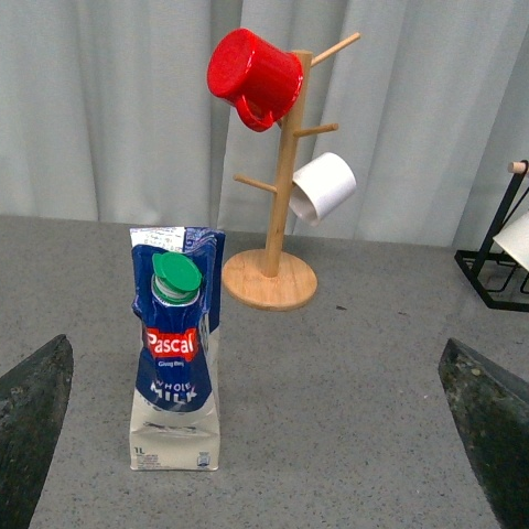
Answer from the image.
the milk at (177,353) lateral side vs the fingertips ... Left.
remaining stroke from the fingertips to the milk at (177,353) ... 13.2 cm.
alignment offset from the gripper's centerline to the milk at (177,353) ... Left 3.1 cm, then down 11.3 cm.
